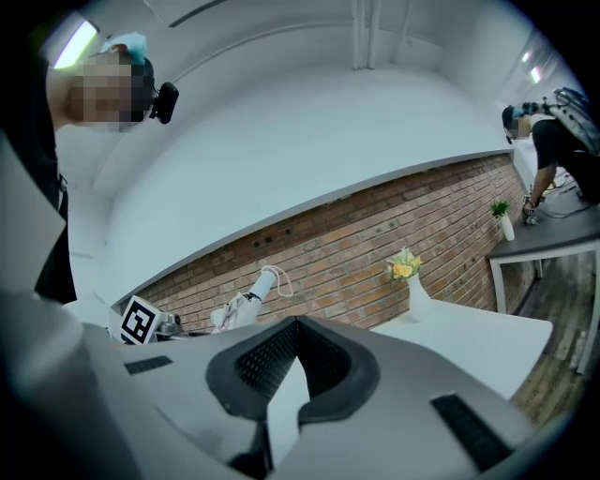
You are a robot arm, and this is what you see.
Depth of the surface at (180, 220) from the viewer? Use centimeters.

approximately 71.7 cm

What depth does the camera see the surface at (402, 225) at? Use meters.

approximately 0.644 m

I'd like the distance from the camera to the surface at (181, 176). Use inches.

approximately 30.2 in

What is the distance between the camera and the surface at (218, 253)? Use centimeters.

approximately 78.4 cm

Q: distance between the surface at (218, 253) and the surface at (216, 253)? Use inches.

approximately 0.9 in

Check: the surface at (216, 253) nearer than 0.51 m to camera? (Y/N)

N

